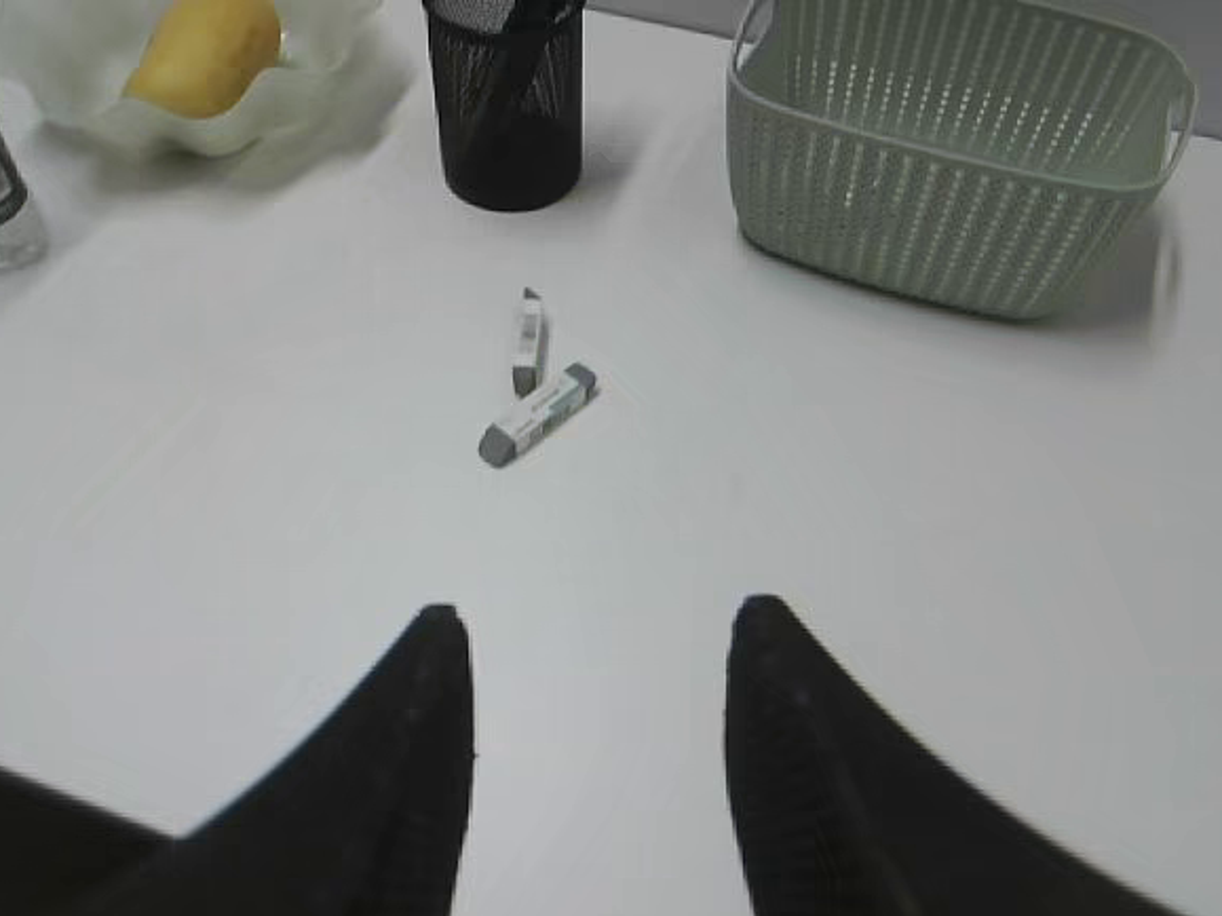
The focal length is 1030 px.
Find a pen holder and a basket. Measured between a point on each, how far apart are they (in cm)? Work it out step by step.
Pen holder: pixel (507, 62), depth ≈ 50.8 cm
Basket: pixel (971, 104), depth ≈ 55.9 cm
Difference across the image ≈ 24.4 cm
Depth difference = 55.9 - 50.8 = 5.1 cm
Straight-line distance = sqrt(difference across the image^2 + depth difference^2) = sqrt(24.4^2 + 5.1^2) = 24.9 cm
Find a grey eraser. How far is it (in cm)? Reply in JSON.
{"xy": [497, 444], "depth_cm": 43.9}
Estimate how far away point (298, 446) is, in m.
0.45
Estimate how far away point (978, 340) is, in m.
0.49
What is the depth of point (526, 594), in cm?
40.3
